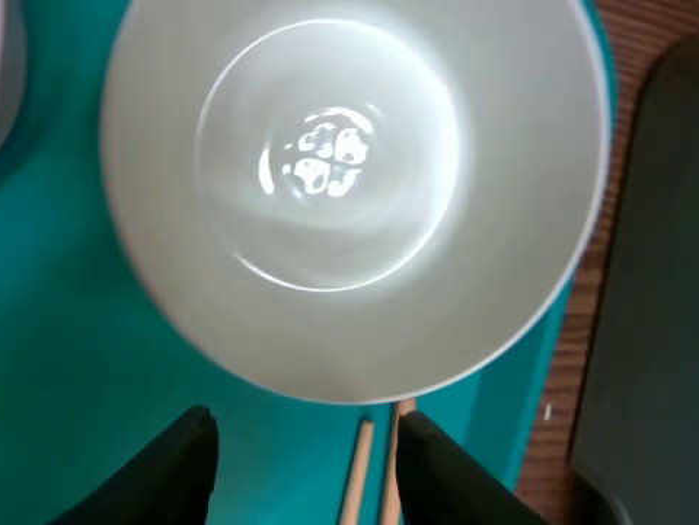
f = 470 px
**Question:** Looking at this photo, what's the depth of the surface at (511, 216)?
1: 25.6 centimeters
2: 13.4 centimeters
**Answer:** 2

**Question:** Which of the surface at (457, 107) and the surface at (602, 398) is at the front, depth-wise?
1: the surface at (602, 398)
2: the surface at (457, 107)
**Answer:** 2

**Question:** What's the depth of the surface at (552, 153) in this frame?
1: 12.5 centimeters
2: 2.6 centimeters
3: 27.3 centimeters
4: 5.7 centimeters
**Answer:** 1

